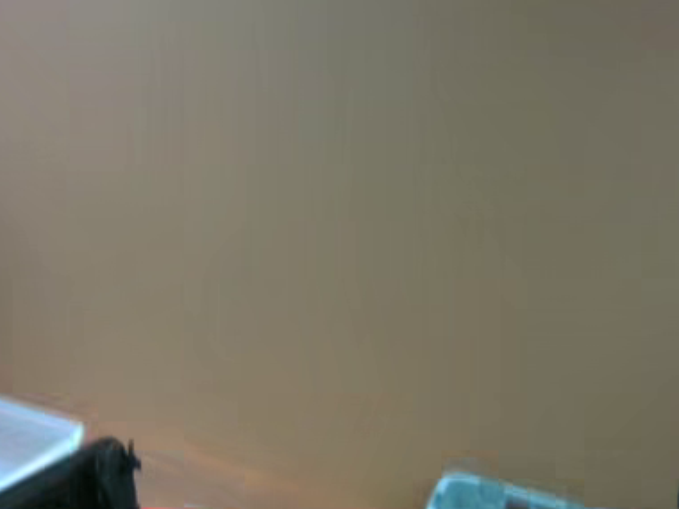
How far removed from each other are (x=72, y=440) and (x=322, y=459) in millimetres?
286

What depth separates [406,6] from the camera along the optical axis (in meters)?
0.578

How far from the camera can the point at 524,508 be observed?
0.608 meters

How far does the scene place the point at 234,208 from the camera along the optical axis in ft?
2.345

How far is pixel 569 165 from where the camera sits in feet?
1.785

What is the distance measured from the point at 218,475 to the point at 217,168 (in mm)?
392

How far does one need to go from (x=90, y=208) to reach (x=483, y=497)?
615 millimetres

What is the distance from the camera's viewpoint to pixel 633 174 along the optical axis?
1.710 feet

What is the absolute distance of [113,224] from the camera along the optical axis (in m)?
0.798

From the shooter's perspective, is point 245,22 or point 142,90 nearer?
point 245,22

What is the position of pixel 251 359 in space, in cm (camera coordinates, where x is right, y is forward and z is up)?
(-11.0, 75.7, -13.5)

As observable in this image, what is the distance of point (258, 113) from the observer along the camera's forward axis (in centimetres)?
67.3

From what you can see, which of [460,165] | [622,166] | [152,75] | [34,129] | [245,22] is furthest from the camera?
[34,129]

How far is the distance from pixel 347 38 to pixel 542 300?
34.2 cm

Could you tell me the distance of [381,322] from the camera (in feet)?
2.193

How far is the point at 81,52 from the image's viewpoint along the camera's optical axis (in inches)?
29.80

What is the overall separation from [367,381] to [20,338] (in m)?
0.556

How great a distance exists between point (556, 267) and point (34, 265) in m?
0.718

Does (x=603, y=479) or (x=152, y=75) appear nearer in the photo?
(x=603, y=479)

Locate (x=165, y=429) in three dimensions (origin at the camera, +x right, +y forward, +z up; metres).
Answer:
(-0.241, 0.844, -0.246)

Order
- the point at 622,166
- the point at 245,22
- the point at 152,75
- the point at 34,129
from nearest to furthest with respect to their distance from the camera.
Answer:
the point at 622,166 < the point at 245,22 < the point at 152,75 < the point at 34,129

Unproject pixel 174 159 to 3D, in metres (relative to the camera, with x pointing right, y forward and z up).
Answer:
(-0.199, 0.736, 0.116)

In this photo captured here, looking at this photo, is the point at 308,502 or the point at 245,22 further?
the point at 308,502
